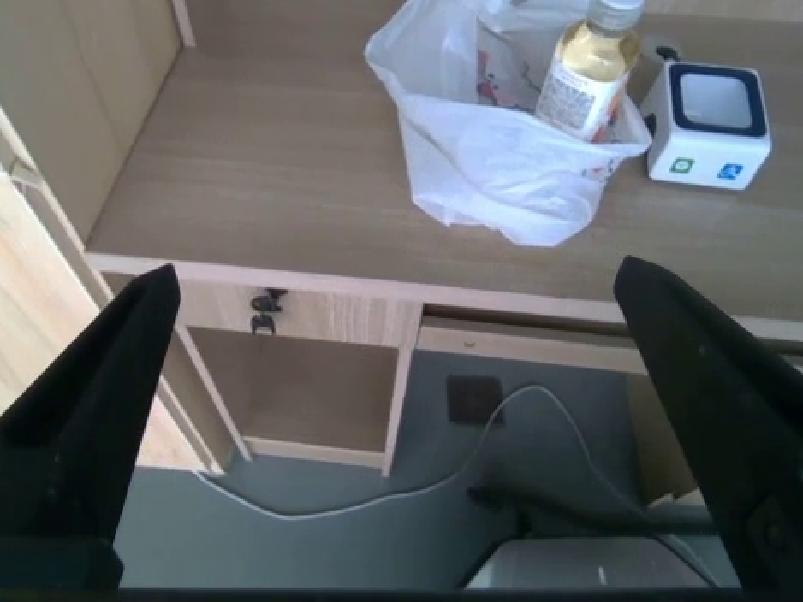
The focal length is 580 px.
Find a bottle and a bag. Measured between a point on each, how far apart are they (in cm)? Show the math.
Bottle: pixel (594, 57), depth ≈ 45.3 cm
Bag: pixel (507, 177), depth ≈ 47.2 cm
Offset across the image ≈ 11.2 cm
Depth offset = 47.2 − 45.3 = 1.9 cm
Straight-line distance = √(offset across the image² + depth offset²) = √(11.2² + 1.9²) = 11.4 cm
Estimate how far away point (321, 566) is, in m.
1.004
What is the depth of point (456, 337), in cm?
58.9
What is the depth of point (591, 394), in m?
1.177
